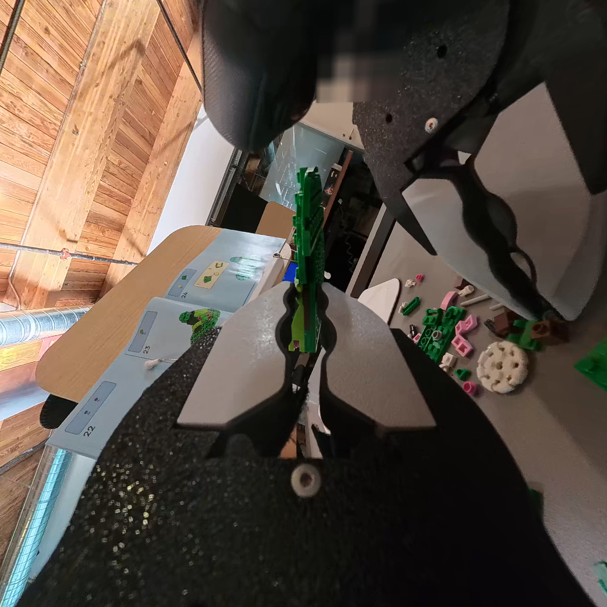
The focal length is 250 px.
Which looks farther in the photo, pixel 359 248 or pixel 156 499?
pixel 359 248

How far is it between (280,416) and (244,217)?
5.585 ft

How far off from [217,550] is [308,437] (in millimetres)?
441

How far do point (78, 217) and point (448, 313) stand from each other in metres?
3.401

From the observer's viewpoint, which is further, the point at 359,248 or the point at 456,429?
the point at 359,248

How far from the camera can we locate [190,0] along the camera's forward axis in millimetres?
3281

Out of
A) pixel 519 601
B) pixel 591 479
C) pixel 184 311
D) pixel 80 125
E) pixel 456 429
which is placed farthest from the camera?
pixel 80 125

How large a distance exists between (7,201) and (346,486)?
3.521 meters

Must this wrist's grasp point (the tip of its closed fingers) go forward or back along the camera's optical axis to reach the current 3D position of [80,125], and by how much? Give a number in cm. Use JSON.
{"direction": "forward", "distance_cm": 228.7}

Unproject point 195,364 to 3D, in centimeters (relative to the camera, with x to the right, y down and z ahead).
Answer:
(-3.3, 1.9, 7.9)

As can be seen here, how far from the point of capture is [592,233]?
90 millimetres

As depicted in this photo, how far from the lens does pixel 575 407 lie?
0.332 ft

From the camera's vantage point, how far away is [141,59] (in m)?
2.501

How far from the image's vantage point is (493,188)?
0.104 m

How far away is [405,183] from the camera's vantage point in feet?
0.446

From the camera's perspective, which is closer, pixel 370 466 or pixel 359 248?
pixel 370 466

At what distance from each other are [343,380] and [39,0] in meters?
3.614

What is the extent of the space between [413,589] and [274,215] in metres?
1.785

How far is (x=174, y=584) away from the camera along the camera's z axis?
0.124ft

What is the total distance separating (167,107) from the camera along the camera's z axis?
3600 millimetres

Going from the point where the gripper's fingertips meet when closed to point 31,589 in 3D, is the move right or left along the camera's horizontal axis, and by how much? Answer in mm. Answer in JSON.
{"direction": "left", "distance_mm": 43}

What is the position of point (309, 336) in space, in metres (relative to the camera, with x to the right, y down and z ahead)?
(0.003, 0.017, 0.135)

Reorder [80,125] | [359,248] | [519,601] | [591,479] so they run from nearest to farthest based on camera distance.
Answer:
[519,601] → [591,479] → [359,248] → [80,125]

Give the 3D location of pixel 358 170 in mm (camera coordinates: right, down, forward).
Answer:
(822, -1982, 3796)

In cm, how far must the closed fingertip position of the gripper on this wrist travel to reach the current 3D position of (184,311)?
24.5

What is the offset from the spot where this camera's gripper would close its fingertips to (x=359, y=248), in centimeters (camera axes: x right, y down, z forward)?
(49.1, -47.1, 207.2)

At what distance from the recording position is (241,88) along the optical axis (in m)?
0.071
